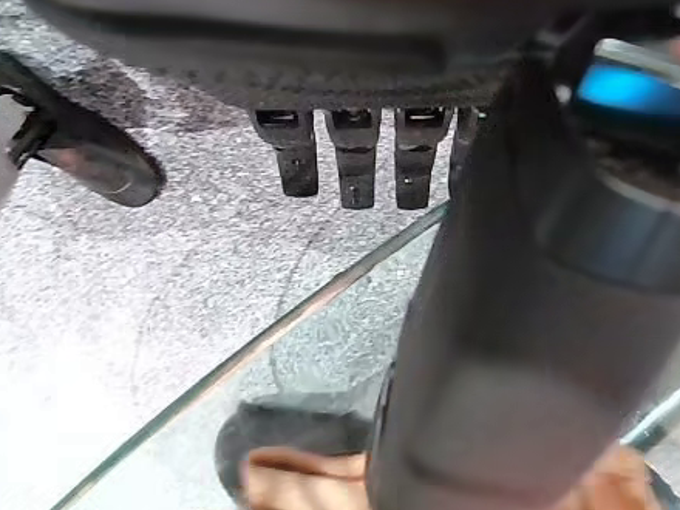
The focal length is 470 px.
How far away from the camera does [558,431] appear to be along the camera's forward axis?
0.066 m

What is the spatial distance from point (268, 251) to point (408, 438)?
21.26 inches

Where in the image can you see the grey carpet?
(39, 292)

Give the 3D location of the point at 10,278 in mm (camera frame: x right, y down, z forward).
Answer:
(-400, 29, 604)

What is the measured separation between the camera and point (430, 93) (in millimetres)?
72

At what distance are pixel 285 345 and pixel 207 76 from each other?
15.9 centimetres

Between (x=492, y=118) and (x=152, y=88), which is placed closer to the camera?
(x=492, y=118)

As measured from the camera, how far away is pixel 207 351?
26.66 inches

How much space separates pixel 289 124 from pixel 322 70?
0.062m

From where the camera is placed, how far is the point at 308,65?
0.202ft

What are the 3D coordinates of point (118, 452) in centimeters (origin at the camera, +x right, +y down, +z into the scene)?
(-10.5, 9.5, 23.8)

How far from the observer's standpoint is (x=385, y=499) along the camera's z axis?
0.100 m

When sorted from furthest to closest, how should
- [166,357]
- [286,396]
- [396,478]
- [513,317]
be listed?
[166,357] > [286,396] > [396,478] > [513,317]

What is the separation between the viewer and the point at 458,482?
8.1 centimetres

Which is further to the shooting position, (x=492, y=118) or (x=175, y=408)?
(x=175, y=408)

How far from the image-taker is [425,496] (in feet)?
0.289

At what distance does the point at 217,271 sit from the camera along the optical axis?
620 millimetres

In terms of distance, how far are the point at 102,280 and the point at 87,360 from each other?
0.135m
